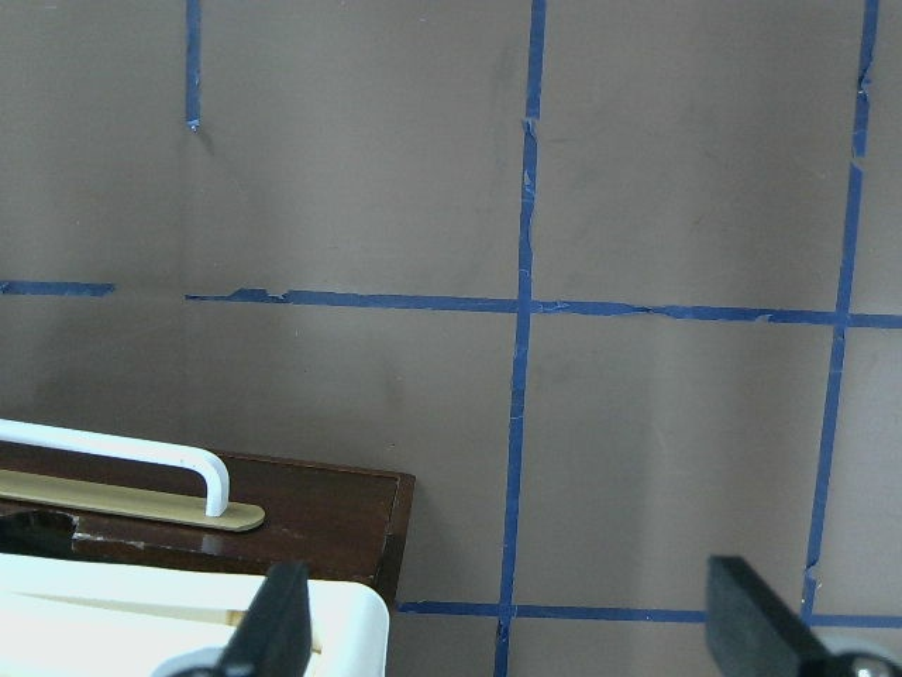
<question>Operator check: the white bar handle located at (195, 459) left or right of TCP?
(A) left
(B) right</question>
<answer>(A)</answer>
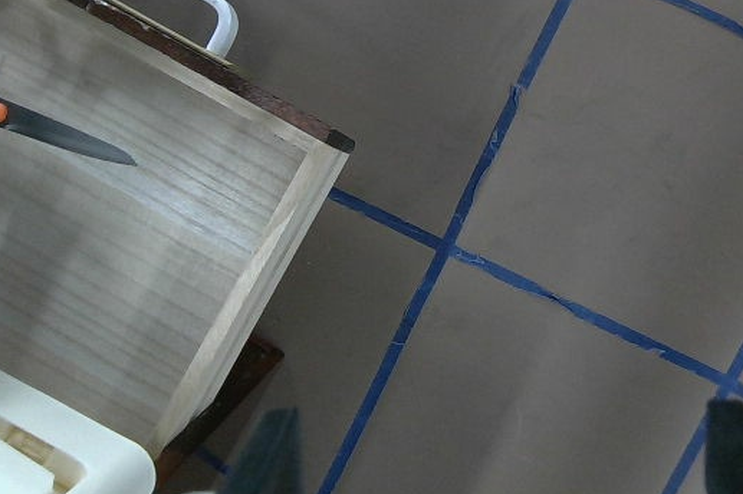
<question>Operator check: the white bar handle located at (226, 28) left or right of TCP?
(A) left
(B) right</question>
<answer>(A)</answer>
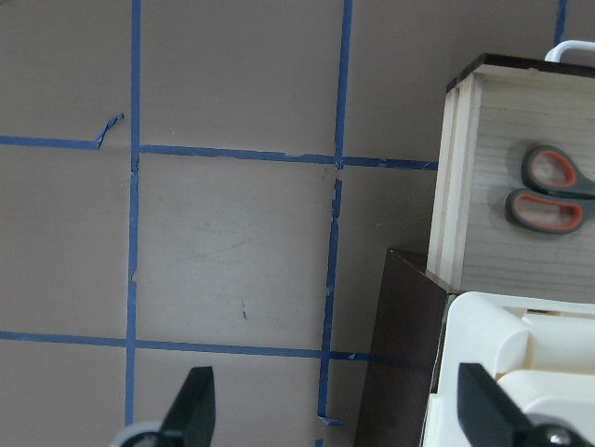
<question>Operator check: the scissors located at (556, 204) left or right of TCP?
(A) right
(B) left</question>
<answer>(A)</answer>
